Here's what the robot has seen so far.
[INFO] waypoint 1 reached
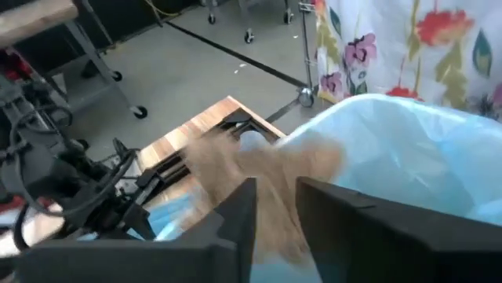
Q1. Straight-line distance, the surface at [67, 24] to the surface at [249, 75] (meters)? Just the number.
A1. 1.45

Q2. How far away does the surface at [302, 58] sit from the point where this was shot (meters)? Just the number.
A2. 2.43

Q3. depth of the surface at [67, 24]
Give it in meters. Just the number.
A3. 1.77

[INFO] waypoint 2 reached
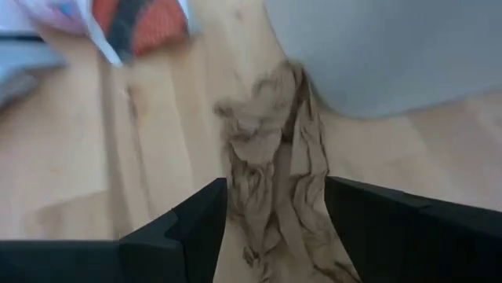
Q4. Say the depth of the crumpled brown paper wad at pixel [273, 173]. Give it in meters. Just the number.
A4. 0.13

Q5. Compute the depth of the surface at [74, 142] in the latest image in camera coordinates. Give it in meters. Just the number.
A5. 0.14

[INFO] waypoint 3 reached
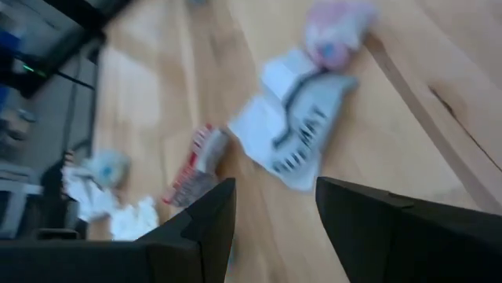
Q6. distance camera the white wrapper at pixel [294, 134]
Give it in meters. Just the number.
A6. 0.20

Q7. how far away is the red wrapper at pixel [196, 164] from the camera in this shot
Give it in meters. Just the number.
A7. 0.23

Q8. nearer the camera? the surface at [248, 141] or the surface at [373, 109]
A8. surface at [373, 109]

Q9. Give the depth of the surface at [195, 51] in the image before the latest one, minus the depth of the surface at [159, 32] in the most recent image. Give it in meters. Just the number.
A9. -0.21

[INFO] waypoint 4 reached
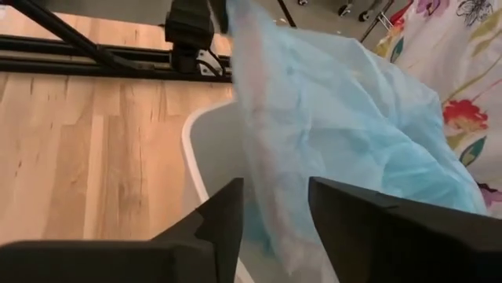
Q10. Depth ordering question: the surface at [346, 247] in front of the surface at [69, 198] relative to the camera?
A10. yes

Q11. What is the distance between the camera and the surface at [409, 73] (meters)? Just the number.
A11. 1.28

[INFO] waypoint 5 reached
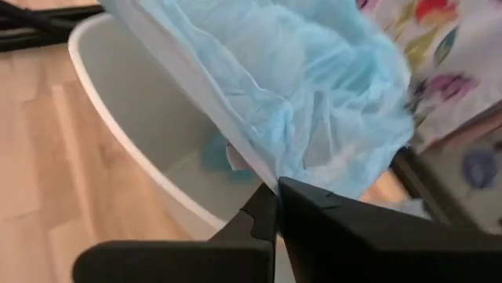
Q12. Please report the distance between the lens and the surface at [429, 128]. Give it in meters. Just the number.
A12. 1.19

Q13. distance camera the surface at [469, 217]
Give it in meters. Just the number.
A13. 0.83

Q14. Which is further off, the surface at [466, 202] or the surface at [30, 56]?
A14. surface at [466, 202]

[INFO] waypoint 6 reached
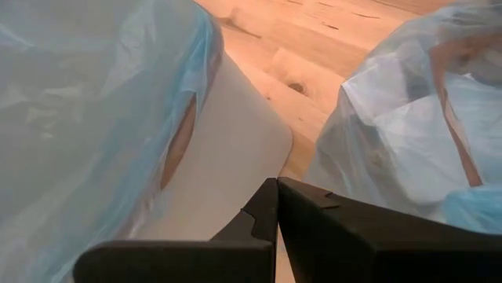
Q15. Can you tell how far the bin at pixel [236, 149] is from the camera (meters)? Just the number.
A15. 0.22

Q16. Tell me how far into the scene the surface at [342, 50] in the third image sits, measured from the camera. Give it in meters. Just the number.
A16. 0.19

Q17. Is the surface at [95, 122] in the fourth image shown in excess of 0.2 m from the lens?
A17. yes

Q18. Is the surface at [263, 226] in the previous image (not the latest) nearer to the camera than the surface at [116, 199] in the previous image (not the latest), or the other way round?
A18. surface at [263, 226] in the previous image (not the latest)

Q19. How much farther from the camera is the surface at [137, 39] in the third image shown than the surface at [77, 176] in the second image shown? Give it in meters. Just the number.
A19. 0.28

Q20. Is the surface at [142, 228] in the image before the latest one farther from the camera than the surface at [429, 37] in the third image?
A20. yes

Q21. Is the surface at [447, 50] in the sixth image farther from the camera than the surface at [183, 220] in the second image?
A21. yes

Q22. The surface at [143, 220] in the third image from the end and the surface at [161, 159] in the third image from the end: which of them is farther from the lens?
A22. surface at [161, 159] in the third image from the end

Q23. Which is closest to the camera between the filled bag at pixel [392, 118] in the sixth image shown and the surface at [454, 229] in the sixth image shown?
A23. surface at [454, 229] in the sixth image shown

